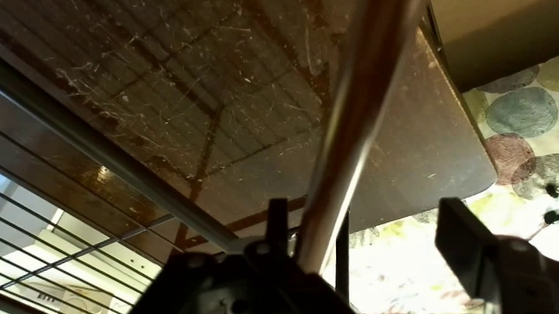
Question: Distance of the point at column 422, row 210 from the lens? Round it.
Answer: ~19 in

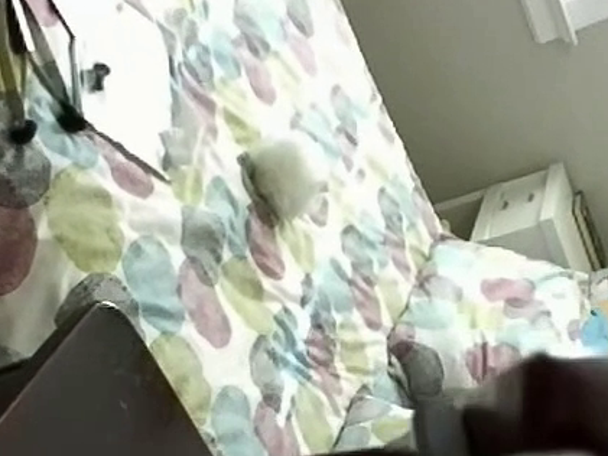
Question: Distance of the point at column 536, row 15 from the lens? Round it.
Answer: ~134 in

